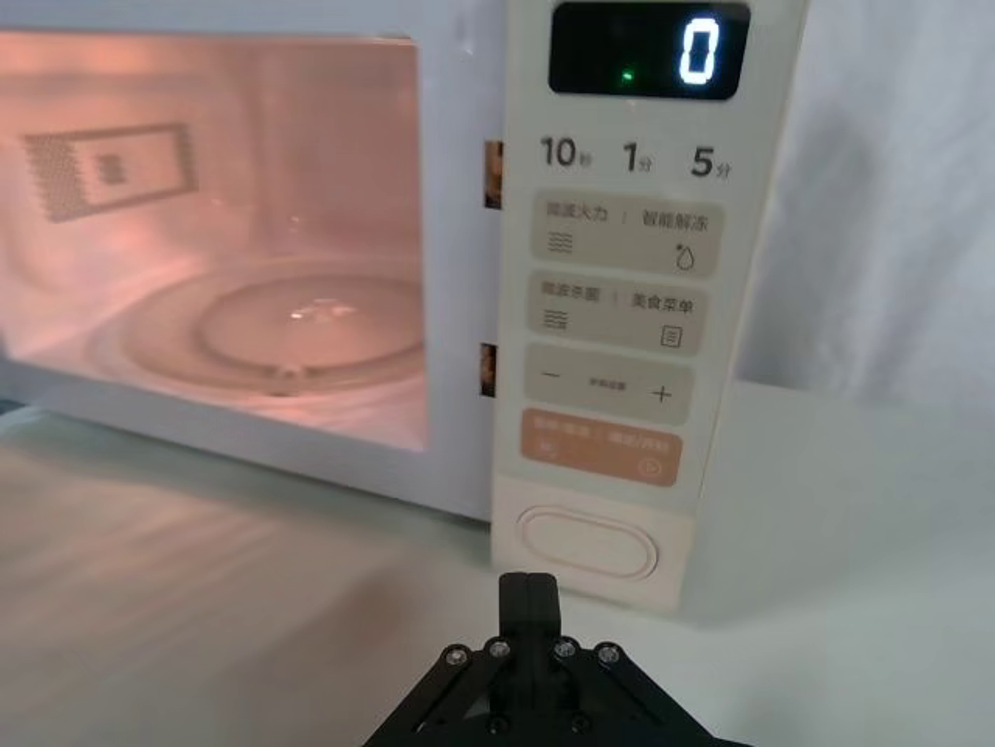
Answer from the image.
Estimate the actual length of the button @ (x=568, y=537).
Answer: about 2.2 in
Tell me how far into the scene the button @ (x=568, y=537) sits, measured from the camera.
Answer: about 9.8 in
